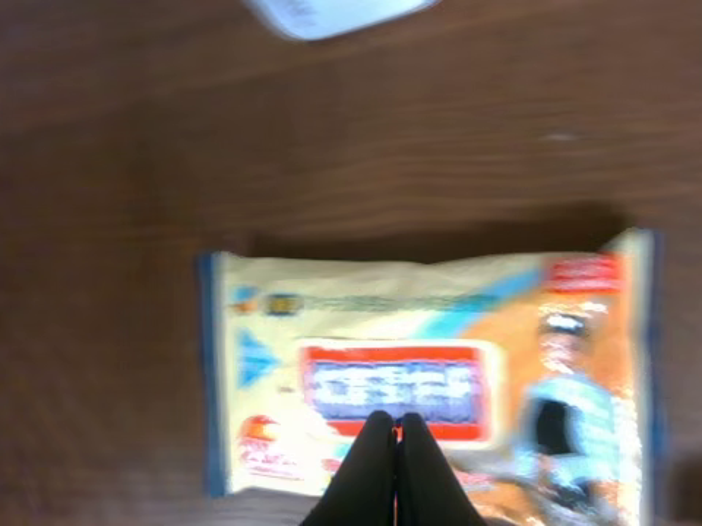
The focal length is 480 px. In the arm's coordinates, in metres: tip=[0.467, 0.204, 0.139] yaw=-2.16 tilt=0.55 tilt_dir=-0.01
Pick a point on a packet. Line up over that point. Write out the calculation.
Packet: pixel (496, 342)
Where the gripper would land: (476, 350)
Offset right in the image ≈ 0.008 m
Offset up in the image ≈ 0.004 m
Image right, in the arm's axes = (cos(yaw), sin(yaw)) = (cos(-2.16), sin(-2.16)) = (-0.556, -0.831)
Image up, in the arm's axes = (-sin(yaw), cos(yaw)) = (0.831, -0.556)
Move = offset right × image right + offset up × image up = 0.008 × (-0.556, -0.831) + 0.004 × (0.831, -0.556) = (-0.001, -0.009) m
Target = tip + move = (0.467, 0.204) + (-0.001, -0.009) = (0.466, 0.195) m
Distance to move = √((-0.001)² + (-0.009)²) = 0.009 m
Lined up to begin with (within 0.02 m)? 0.009 < 0.02, so yes
